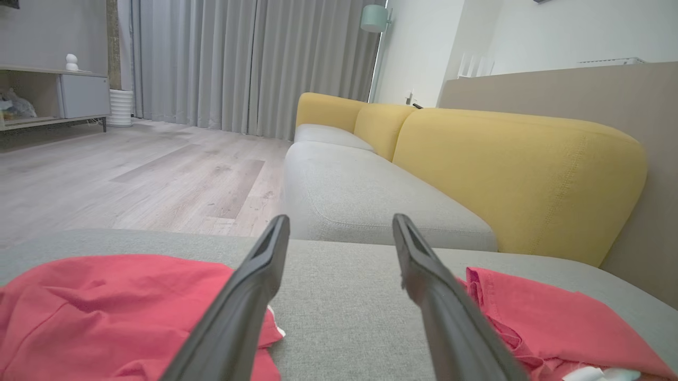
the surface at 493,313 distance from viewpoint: 0.248 m
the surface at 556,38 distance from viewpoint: 1.178 m
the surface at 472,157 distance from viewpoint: 0.953 m
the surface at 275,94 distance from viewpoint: 3.382 m
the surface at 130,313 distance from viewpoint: 0.187 m
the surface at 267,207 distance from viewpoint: 1.399 m
